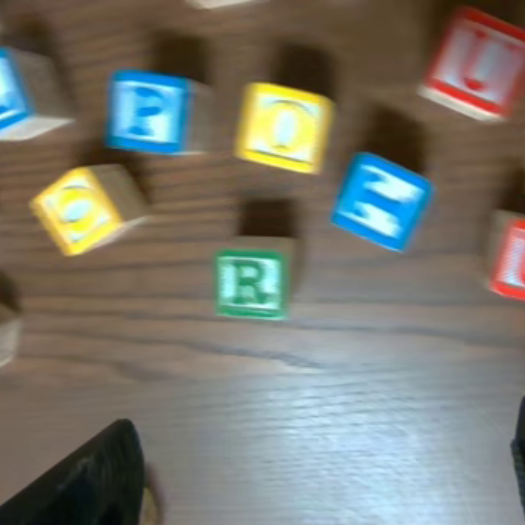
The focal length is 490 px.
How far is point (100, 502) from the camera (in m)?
0.079
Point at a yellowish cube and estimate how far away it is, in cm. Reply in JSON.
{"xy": [91, 205], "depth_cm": 21.0}
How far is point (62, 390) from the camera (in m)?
0.271
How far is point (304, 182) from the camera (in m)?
0.225
